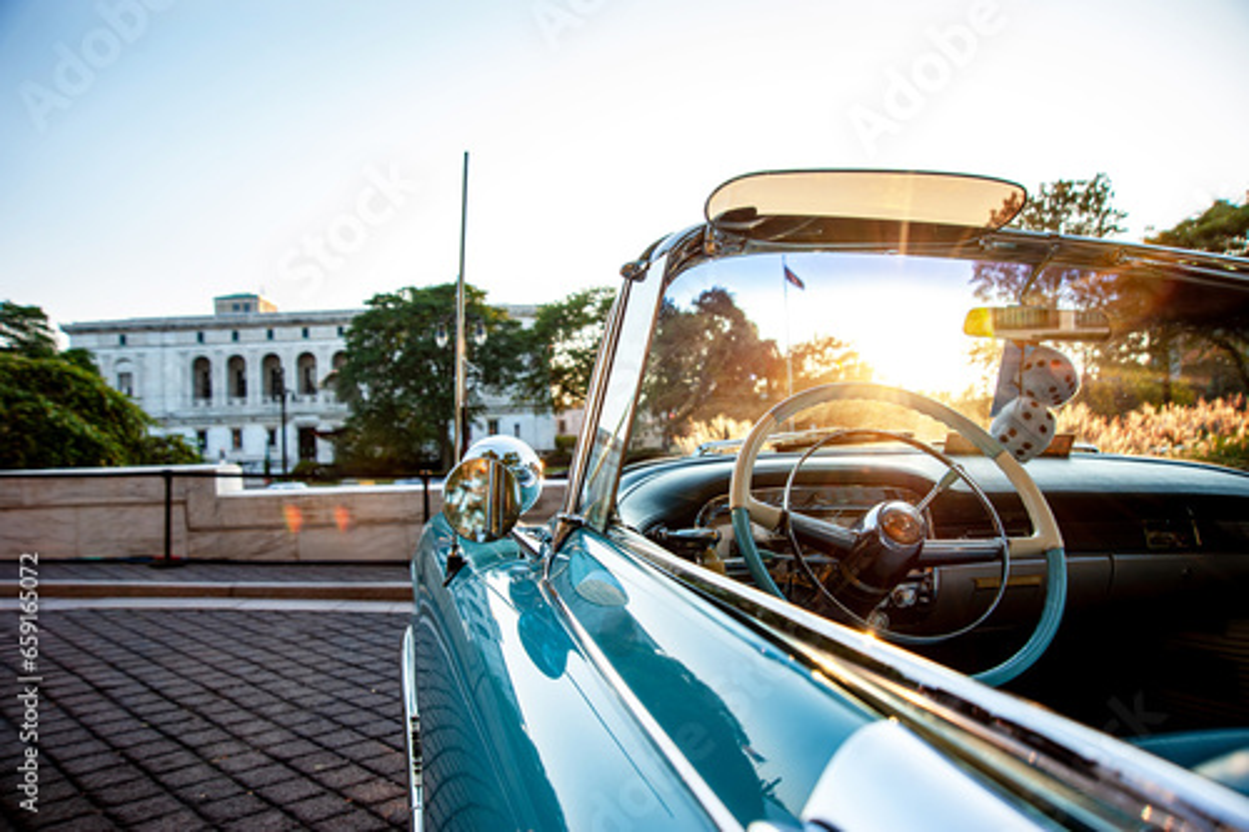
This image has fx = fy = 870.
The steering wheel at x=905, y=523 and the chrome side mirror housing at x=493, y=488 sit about 0.506 m from each other.
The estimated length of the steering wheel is 0.408 m.
